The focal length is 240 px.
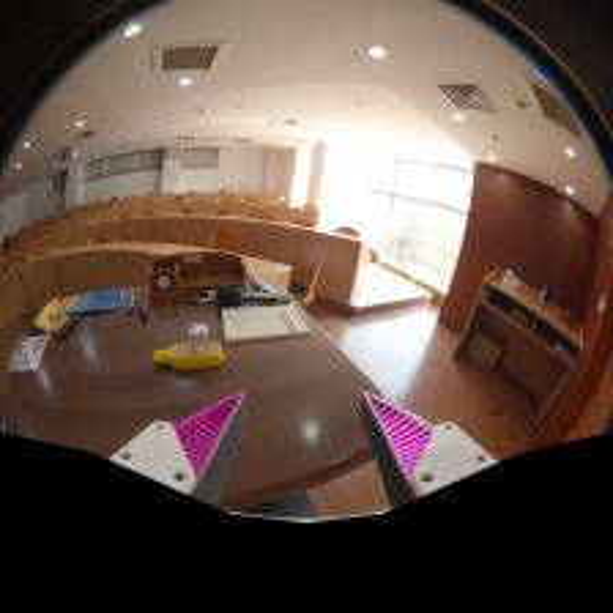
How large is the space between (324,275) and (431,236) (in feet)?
7.87

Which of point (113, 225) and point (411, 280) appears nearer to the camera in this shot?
point (113, 225)

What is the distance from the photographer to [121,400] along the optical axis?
1.213ft

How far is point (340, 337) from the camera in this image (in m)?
2.55

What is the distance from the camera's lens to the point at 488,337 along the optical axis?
7.576 feet

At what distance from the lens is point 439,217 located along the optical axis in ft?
11.78

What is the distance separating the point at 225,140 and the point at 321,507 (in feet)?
22.48

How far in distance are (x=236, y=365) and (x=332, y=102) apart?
2848mm

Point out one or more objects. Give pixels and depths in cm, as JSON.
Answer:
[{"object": "long brown table", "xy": [165, 411], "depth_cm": 39.1}]

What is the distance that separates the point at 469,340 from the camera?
2.46 m

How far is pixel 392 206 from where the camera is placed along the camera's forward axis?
4.48 meters

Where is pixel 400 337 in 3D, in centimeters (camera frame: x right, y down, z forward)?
(112.5, 38.7, 269.9)

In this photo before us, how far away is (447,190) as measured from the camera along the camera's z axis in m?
3.27

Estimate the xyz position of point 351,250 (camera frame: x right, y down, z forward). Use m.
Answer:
(0.516, -0.637, 2.683)

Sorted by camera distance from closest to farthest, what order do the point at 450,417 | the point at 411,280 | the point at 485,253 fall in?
1. the point at 450,417
2. the point at 485,253
3. the point at 411,280

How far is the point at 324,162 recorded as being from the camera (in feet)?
16.49

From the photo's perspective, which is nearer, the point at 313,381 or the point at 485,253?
the point at 313,381

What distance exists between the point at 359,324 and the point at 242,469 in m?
2.67
